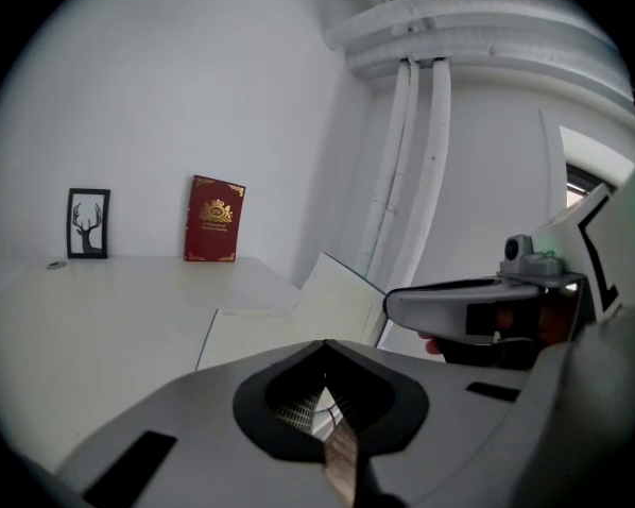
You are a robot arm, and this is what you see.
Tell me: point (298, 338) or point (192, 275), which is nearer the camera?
That's point (298, 338).
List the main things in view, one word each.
Book, picture, table, pipes, gripper, wall
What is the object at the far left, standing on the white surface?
A black-framed deer picture
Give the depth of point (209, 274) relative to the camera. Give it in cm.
Maybe 39.9 cm.
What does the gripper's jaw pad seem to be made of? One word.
Plastic
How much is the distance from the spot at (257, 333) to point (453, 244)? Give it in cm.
Looks like 80.0 cm.
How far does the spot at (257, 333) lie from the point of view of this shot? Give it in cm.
The spot at (257, 333) sits about 24.3 cm away.
